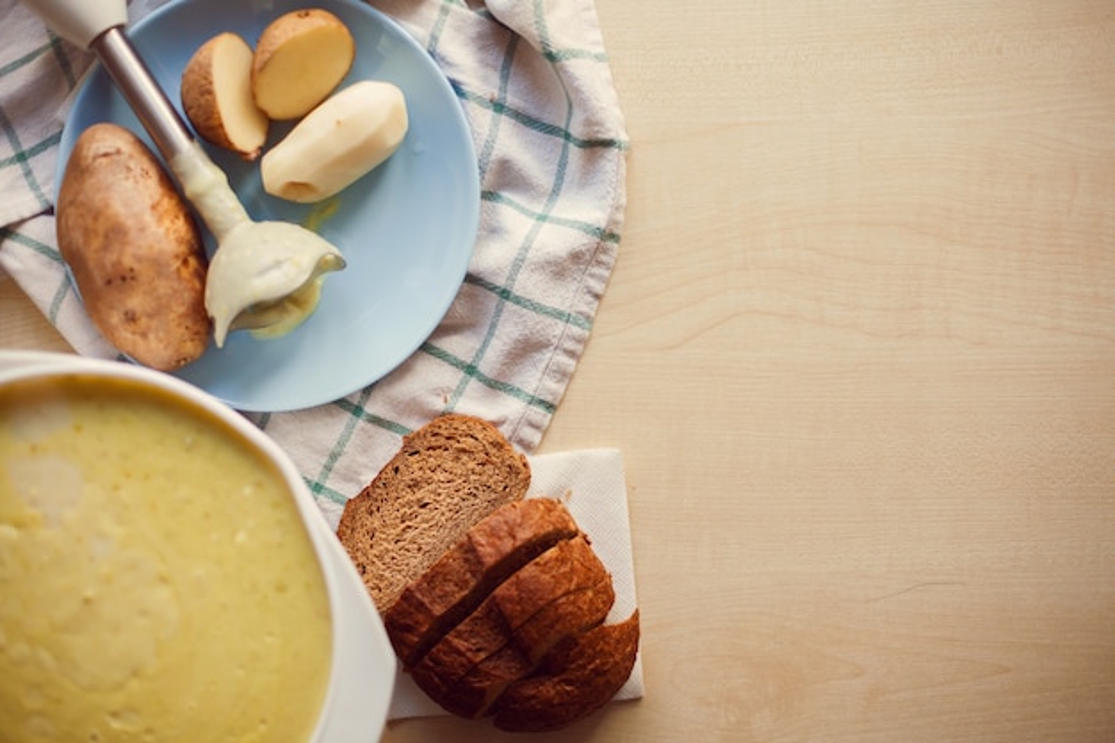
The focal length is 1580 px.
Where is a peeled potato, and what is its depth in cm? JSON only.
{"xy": [337, 143], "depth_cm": 85.9}
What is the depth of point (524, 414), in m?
0.906
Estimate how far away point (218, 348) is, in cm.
87.8
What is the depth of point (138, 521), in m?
0.705
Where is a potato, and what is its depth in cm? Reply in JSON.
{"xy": [132, 250], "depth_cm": 83.4}
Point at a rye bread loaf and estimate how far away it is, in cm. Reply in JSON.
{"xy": [517, 628], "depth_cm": 84.1}
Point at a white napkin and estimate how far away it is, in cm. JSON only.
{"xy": [595, 521], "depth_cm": 90.2}
